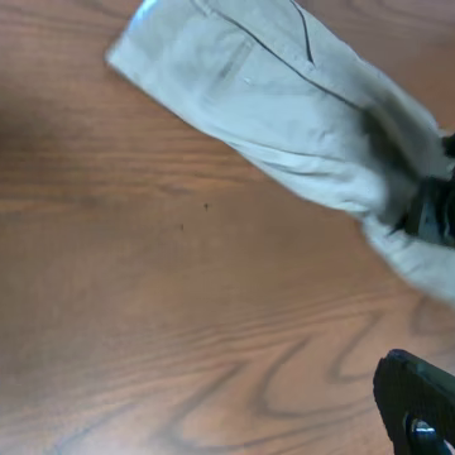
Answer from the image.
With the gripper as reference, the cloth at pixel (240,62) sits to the right.
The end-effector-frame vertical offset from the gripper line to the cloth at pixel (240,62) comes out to 3.5 centimeters up.
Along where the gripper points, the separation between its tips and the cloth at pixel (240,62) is 44.3 centimeters.
